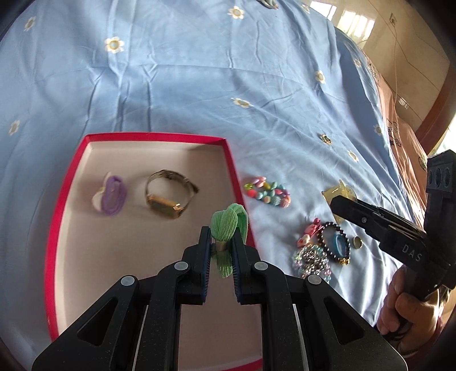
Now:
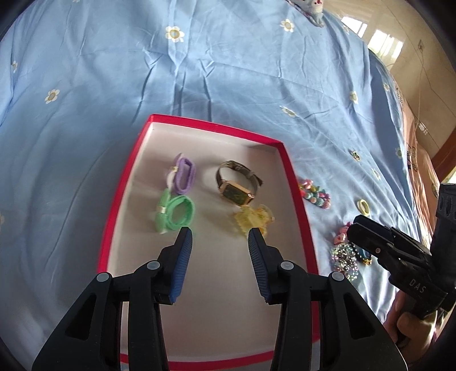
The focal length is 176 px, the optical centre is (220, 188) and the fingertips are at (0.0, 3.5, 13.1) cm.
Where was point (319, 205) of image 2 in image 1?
[275, 204]
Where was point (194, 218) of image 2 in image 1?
[124, 238]
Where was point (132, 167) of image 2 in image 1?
[69, 193]
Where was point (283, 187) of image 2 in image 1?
[227, 190]
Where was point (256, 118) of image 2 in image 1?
[198, 117]
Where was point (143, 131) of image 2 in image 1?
[77, 154]
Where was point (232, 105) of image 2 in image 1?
[174, 107]
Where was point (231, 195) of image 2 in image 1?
[160, 209]
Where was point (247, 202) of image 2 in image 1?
[178, 214]
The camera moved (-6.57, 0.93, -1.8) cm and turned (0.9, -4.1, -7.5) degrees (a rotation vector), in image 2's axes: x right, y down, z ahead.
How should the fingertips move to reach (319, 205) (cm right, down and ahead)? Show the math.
Same point in image 1: (275, 204)
Lens distortion: too large to triangulate
Depth by eye ≈ 23.7 cm
Right of the camera ≈ 15.1 cm
Down from the camera ≈ 2.6 cm
Offset = (right, down, depth) - fingertips = (15.1, 2.6, 23.7) - (0.0, 3.5, 13.1) = (15.1, -0.9, 10.6) cm
Would the fingertips close on that exact spot? no
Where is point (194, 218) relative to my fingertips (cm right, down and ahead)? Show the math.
Same point in image 1: (124, 238)
Lens distortion: too large to triangulate
Depth by eye ≈ 18.2 cm
Right of the camera = (x - centre x) · depth / focal length = (194 - 220) · 18.2 / 176 = -2.7 cm
Down from the camera = (y - centre y) · depth / focal length = (218 - 188) · 18.2 / 176 = 3.1 cm
Offset = (right, down, depth) - fingertips = (-2.7, 3.1, 18.2) - (0.0, 3.5, 13.1) = (-2.7, -0.4, 5.1) cm
Would the fingertips close on that exact spot? no
